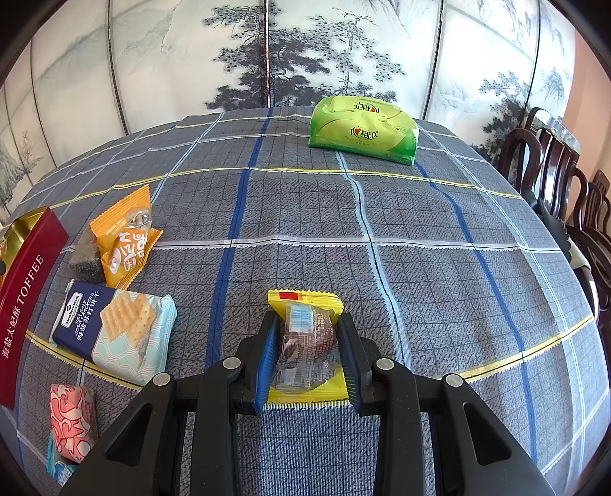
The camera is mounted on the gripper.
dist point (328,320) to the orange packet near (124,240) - 150 millimeters
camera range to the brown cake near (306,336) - 104 millimeters
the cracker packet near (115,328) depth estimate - 102 millimeters
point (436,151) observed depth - 310 millimeters
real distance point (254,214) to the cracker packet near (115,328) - 139 millimeters
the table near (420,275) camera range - 153 millimeters
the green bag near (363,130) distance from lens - 240 millimeters
